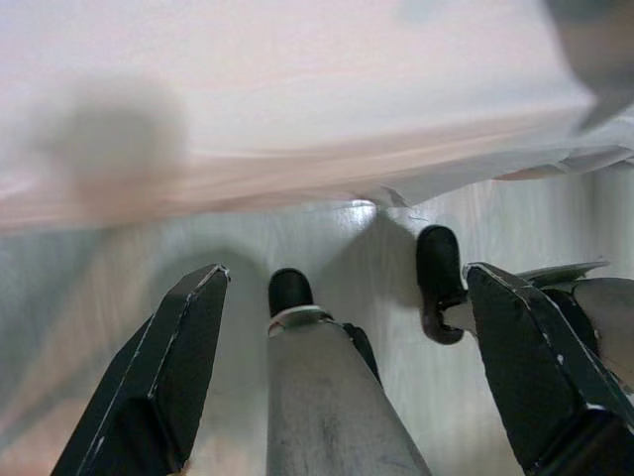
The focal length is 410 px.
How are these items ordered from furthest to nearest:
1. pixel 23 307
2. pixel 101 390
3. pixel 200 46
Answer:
pixel 23 307 → pixel 200 46 → pixel 101 390

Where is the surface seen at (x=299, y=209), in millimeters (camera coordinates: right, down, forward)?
(-31, -41, 621)

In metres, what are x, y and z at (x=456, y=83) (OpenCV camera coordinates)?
(0.061, -0.069, 0.182)

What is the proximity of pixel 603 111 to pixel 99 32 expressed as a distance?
0.758ft

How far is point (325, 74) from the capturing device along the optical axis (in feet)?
0.586

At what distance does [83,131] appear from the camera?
180mm

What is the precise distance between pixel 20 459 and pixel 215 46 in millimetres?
754

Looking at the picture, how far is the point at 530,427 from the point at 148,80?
0.606ft

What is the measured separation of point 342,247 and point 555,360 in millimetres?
564

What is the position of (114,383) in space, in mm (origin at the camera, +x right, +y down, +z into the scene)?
(-35, 25, 68)

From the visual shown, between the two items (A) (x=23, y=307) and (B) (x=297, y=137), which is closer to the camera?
(B) (x=297, y=137)

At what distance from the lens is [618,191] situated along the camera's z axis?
638 mm

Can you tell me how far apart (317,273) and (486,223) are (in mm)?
278

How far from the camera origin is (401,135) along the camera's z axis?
190 mm

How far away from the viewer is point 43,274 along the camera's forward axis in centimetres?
59.7

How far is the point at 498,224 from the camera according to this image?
0.639m

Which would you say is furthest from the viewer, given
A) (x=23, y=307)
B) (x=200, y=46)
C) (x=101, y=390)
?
(x=23, y=307)

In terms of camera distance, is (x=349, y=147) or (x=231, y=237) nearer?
(x=349, y=147)

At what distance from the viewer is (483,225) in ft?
2.098

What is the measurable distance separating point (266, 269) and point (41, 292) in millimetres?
335

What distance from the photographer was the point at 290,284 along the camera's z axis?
610 mm

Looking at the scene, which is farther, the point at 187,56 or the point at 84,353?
the point at 84,353

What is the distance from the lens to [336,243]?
2.085 feet
